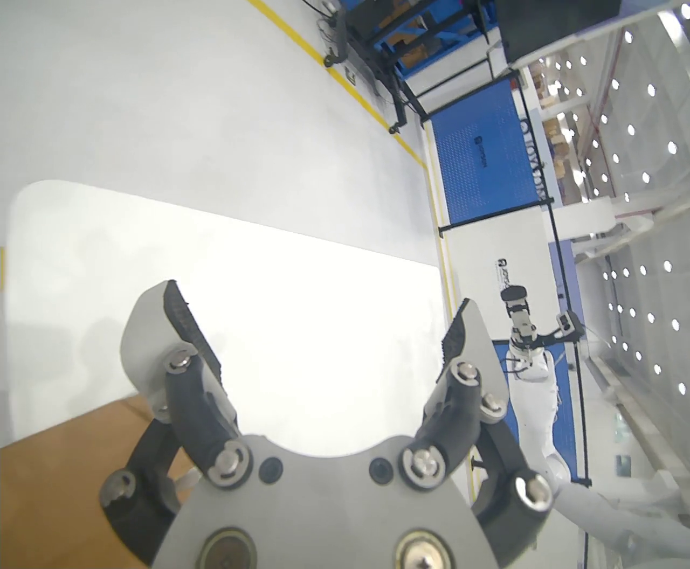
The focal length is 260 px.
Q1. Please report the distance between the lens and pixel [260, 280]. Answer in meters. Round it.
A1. Pixel [260, 280] sits about 0.32m away.

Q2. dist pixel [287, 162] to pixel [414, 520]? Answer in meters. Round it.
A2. That's roughly 1.44m.

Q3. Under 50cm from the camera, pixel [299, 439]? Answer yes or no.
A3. Yes

